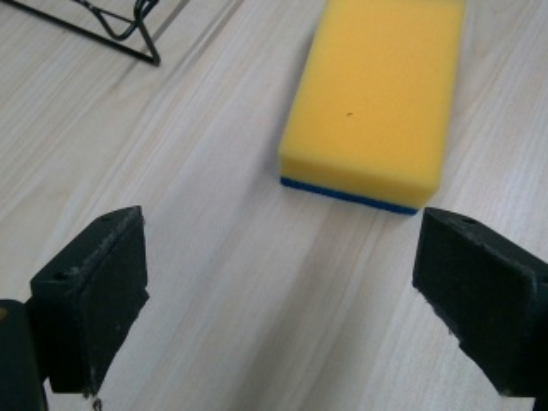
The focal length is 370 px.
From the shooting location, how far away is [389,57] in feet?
0.600

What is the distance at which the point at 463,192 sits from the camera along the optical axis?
192mm

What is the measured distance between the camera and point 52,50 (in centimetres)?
24.0

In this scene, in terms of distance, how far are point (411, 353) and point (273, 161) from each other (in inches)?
4.44

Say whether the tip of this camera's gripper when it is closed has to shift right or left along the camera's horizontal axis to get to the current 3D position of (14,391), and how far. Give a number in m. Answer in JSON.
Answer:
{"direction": "left", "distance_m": 0.036}

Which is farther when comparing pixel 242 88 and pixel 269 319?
pixel 242 88

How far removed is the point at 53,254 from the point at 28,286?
2.0 cm

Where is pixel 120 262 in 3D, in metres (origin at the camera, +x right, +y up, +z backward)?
(-0.033, -0.012, -0.079)

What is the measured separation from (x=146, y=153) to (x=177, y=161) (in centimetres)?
2.0

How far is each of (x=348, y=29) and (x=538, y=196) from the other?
124 mm

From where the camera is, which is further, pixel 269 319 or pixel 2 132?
pixel 2 132

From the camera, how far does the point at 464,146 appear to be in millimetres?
202

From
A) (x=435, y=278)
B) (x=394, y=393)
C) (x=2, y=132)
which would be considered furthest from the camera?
(x=2, y=132)

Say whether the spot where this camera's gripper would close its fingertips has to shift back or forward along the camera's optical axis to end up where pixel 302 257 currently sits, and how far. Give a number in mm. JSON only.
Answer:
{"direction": "forward", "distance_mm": 68}

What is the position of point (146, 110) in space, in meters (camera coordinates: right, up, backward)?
(-0.077, 0.057, -0.218)

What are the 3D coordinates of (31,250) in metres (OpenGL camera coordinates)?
(-0.129, -0.024, -0.188)

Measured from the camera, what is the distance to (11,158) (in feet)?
0.687

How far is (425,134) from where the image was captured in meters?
0.166

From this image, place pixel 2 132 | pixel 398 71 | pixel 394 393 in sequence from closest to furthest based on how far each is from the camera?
pixel 394 393 < pixel 398 71 < pixel 2 132

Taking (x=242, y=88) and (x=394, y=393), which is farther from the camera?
(x=242, y=88)

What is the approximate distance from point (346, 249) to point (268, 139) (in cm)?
7.4

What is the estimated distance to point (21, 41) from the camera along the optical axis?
0.800 ft

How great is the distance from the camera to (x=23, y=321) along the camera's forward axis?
0.058 meters

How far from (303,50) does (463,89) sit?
0.094 m

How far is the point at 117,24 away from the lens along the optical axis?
245mm

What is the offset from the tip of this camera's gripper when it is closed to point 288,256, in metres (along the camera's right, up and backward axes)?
(0.005, -0.017, -0.069)

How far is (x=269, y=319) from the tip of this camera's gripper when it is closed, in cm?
7.3
